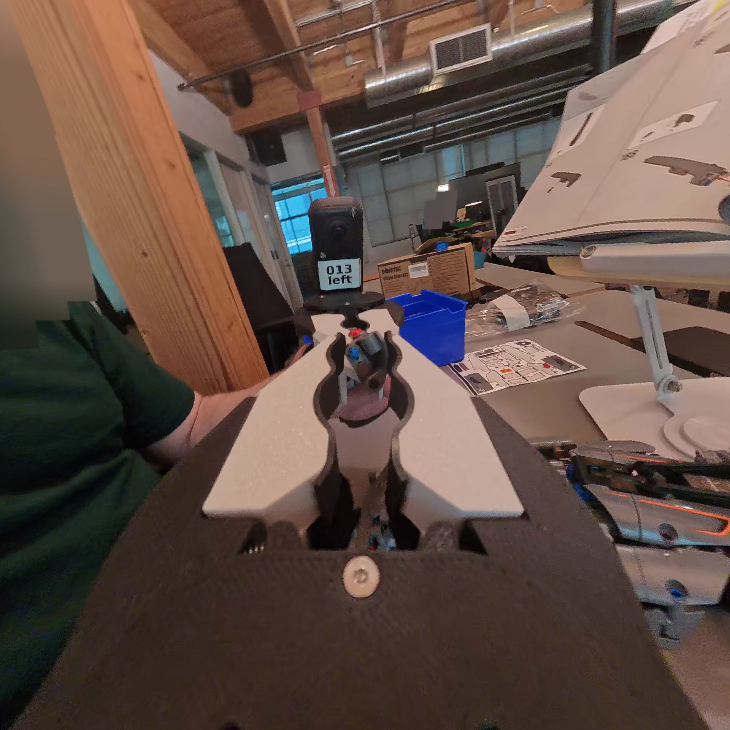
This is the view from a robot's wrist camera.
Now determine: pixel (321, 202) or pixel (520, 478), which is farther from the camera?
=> Pixel (321, 202).
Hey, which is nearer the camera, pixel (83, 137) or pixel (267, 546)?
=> Pixel (267, 546).
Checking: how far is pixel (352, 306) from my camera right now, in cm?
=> 25.8 cm.
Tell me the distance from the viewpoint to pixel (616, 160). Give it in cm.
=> 27.5 cm.
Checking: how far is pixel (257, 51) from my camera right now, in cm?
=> 376.4 cm.
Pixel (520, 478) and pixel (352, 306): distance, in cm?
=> 20.8 cm.
